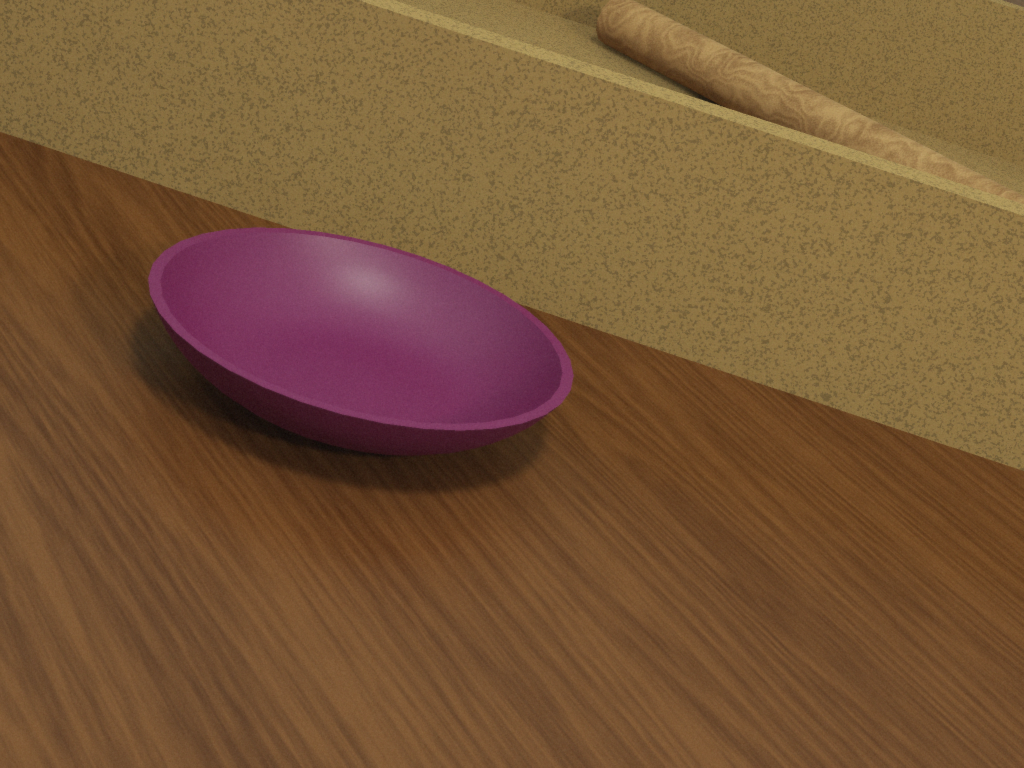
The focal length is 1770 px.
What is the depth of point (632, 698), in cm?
37.0
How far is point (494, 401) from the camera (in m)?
0.461
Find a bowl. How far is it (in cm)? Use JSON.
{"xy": [357, 340], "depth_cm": 48.1}
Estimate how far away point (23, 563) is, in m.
0.353
